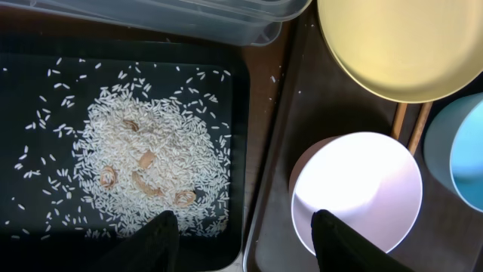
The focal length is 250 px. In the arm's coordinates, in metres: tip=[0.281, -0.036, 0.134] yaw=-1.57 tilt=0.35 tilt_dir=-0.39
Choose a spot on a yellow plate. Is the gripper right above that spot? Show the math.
Yellow plate: at (404, 44)
Going straight down, the gripper lands at: (221, 152)
Error right in the picture: about 0.178 m
Error up in the picture: about 0.106 m
Picture right, in the arm's axes = (cos(yaw), sin(yaw)) = (cos(-1.57), sin(-1.57)) = (0.001, -1.000)
Picture up, in the arm's axes = (-sin(yaw), cos(yaw)) = (1.000, 0.001)
Move = error right * picture right + error up * picture up = 0.178 * (0.001, -1.000) + 0.106 * (1.000, 0.001) = (0.106, -0.178) m
Goal = tip + move = (0.281, -0.036) + (0.106, -0.178) = (0.387, -0.214) m
Length of the move = sqrt(0.106^2 + (-0.178)^2) = 0.207 m
Lined up (within 0.02 m)? 0.207 >= 0.02, so no
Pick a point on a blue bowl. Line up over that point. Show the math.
Blue bowl: at (453, 140)
Going straight down, the gripper lands at: (221, 152)
Error right in the picture: about 0.209 m
Error up in the picture: about 0.015 m
Picture right, in the arm's axes = (cos(yaw), sin(yaw)) = (cos(-1.57), sin(-1.57)) = (0.001, -1.000)
Picture up, in the arm's axes = (-sin(yaw), cos(yaw)) = (1.000, 0.001)
Move = error right * picture right + error up * picture up = 0.209 * (0.001, -1.000) + 0.015 * (1.000, 0.001) = (0.015, -0.209) m
Goal = tip + move = (0.281, -0.036) + (0.015, -0.209) = (0.296, -0.245) m
Length of the move = sqrt(0.015^2 + (-0.209)^2) = 0.210 m
Lined up already (within 0.02 m)? 0.210 >= 0.02, so no
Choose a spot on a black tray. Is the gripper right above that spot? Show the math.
Black tray: at (66, 251)
Going straight down, the gripper lands at: (221, 152)
Error right in the picture: about -0.146 m
Error up in the picture: about -0.092 m
Picture right, in the arm's axes = (cos(yaw), sin(yaw)) = (cos(-1.57), sin(-1.57)) = (0.001, -1.000)
Picture up, in the arm's axes = (-sin(yaw), cos(yaw)) = (1.000, 0.001)
Move = error right * picture right + error up * picture up = -0.146 * (0.001, -1.000) + (-0.092) * (1.000, 0.001) = (-0.092, 0.146) m
Goal = tip + move = (0.281, -0.036) + (-0.092, 0.146) = (0.189, 0.110) m
Length of the move = sqrt((-0.092)^2 + 0.146^2) = 0.173 m
Lined up (within 0.02 m)? 0.173 >= 0.02, so no
